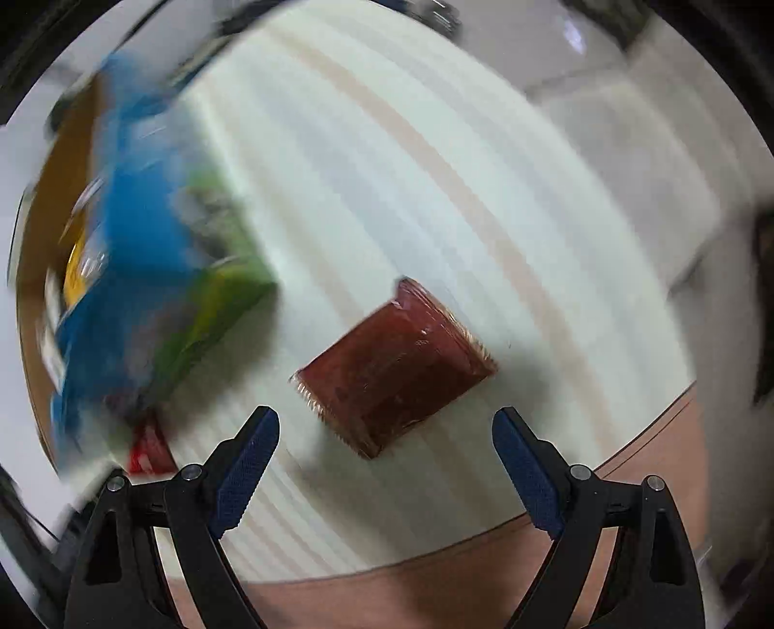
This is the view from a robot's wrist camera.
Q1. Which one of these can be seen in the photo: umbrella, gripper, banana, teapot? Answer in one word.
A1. Gripper

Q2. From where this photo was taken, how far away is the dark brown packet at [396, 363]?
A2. 5.9 inches.

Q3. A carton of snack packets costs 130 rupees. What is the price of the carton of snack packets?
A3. The carton costs 130 rupees.

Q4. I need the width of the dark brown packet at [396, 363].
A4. 2.4 inches.

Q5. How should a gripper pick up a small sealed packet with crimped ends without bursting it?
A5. Grip it gently across its sides and avoid squeezing hard enough to split the seals.

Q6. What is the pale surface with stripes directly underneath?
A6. The reddish-brown packet

